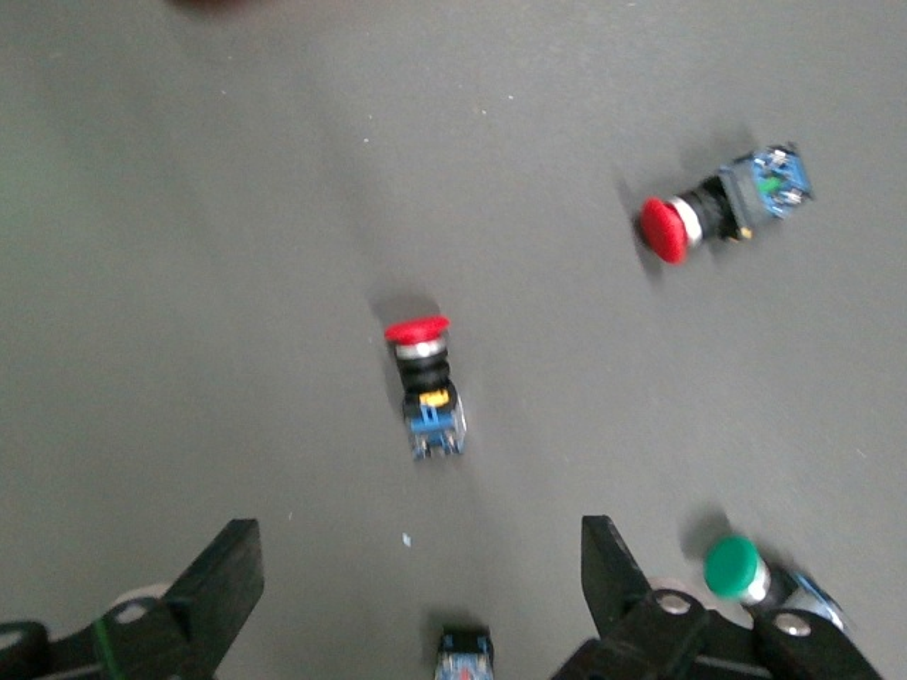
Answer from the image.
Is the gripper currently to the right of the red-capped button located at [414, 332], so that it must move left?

yep

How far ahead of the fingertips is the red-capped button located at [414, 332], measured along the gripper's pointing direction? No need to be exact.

Close to 14 cm.

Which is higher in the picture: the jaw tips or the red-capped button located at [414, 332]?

The red-capped button located at [414, 332] is higher in the picture.

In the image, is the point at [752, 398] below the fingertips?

Nope.

